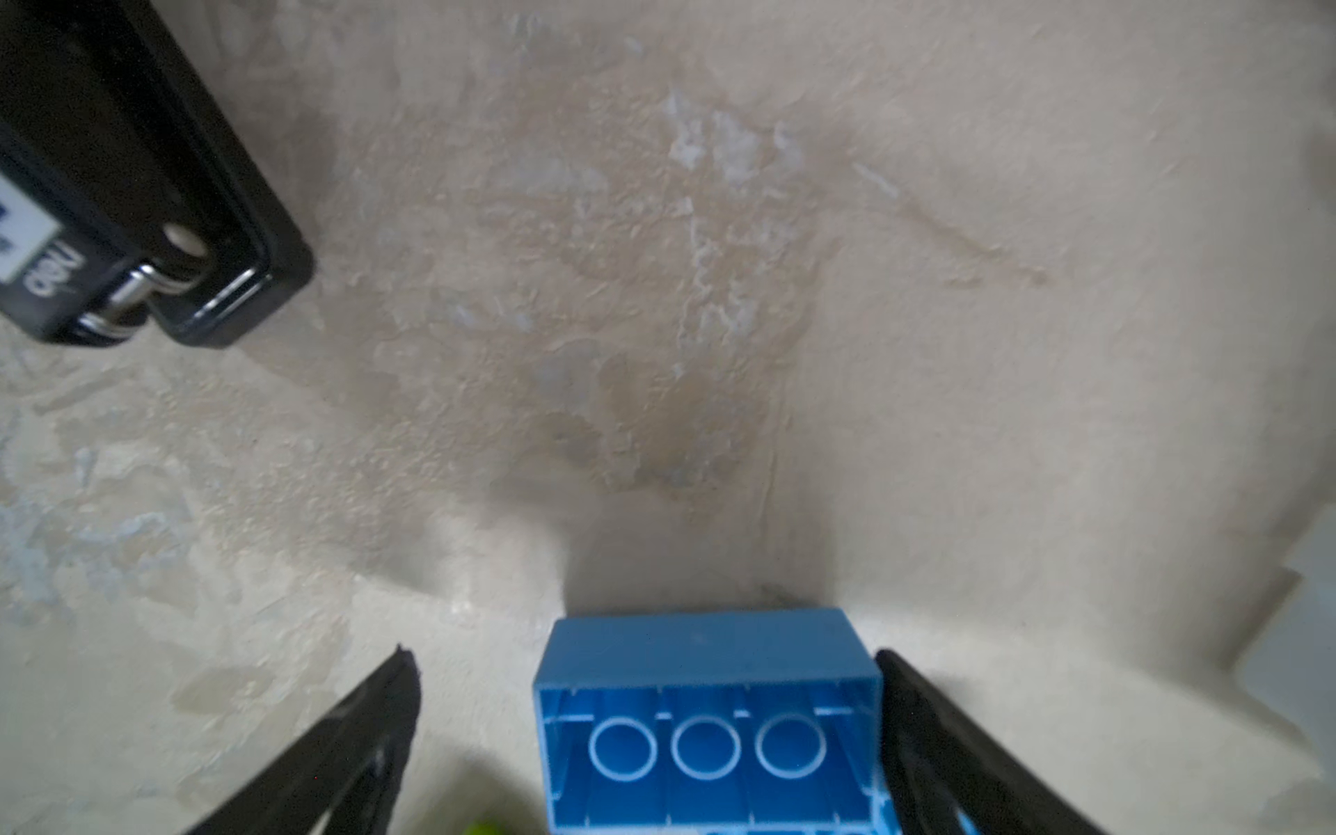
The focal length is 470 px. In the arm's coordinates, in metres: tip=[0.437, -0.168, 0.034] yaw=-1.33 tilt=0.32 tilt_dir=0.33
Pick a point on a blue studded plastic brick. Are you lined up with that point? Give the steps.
Blue studded plastic brick: pixel (712, 720)
Where the gripper would land: (638, 673)
Offset right in the image ≈ 0.014 m
Offset up in the image ≈ -0.003 m
Image right, in the arm's axes = (cos(yaw), sin(yaw)) = (cos(-1.33), sin(-1.33)) = (0.238, -0.971)
Image up, in the arm's axes = (-sin(yaw), cos(yaw)) = (0.971, 0.238)
Move = offset right × image right + offset up × image up = 0.014 × (0.238, -0.971) + (-0.003) × (0.971, 0.238) = (0.000, -0.014) m
Goal = tip + move = (0.437, -0.168) + (0.000, -0.014) = (0.437, -0.182) m
Distance to move = √(0.000² + (-0.014)²) = 0.014 m
Lined up (within 0.02 m)? 0.014 < 0.02, so yes
